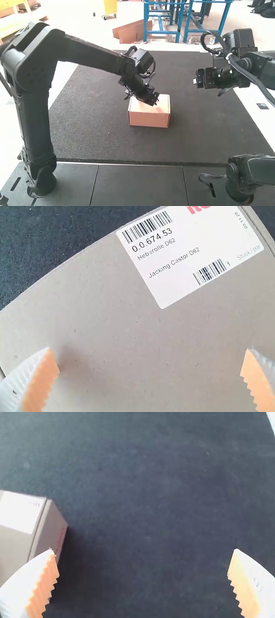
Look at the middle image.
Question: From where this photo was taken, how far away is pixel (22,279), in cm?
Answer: 20.4 cm from the camera.

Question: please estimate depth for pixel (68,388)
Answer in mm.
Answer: Somewhere near 132 mm.

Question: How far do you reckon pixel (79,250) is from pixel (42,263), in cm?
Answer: Around 3.6 cm, point to point.

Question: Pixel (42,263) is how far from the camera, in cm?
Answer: 20.5 cm from the camera.

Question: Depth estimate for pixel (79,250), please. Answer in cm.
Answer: Roughly 20.7 cm.

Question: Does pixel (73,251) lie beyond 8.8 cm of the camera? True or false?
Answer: true

